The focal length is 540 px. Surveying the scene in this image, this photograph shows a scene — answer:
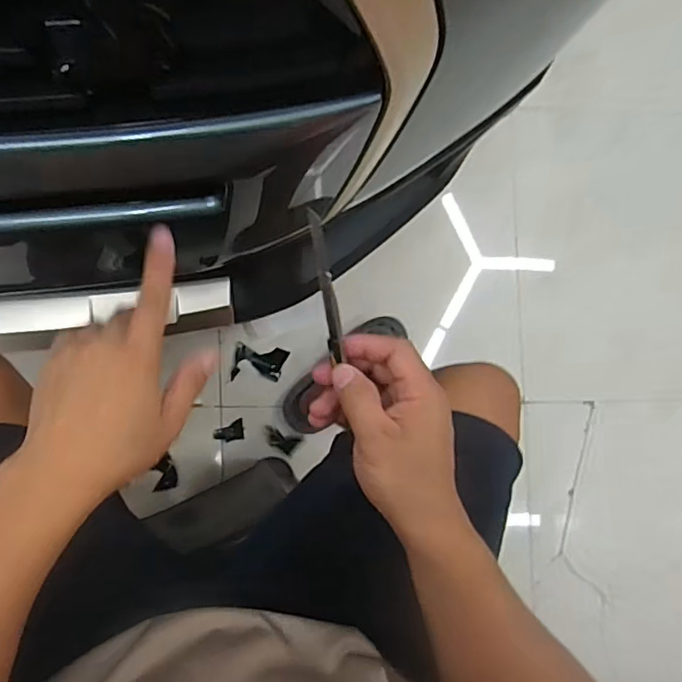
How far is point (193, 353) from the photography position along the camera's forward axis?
38.44 inches

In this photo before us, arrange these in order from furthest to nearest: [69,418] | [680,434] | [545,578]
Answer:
[680,434], [545,578], [69,418]

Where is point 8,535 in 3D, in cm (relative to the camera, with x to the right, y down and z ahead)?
(-17.6, 10.3, 24.5)

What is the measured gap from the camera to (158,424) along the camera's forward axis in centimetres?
30.5

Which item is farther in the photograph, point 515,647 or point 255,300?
point 255,300

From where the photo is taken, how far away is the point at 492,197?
1.28 meters

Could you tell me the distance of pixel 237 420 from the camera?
0.97 metres

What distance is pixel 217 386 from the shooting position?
0.98 metres

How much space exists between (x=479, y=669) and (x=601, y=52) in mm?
1409

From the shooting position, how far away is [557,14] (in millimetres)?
626

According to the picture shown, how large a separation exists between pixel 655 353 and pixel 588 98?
22.36 inches

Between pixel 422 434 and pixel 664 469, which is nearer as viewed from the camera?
pixel 422 434

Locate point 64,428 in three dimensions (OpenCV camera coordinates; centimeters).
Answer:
(-15.5, 4.9, 27.4)

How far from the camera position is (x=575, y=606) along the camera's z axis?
105.1 centimetres

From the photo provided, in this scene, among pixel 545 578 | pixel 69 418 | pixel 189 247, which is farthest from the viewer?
pixel 545 578

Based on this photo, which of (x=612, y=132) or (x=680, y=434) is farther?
(x=612, y=132)

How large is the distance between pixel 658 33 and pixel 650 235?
0.43 meters

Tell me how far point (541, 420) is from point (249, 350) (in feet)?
1.89

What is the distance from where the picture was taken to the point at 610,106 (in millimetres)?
1412

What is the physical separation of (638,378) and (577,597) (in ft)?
1.49

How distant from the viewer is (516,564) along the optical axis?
1074 mm

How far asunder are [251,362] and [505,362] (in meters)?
0.53

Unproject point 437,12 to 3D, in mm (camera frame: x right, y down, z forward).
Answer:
(46, -176, 353)
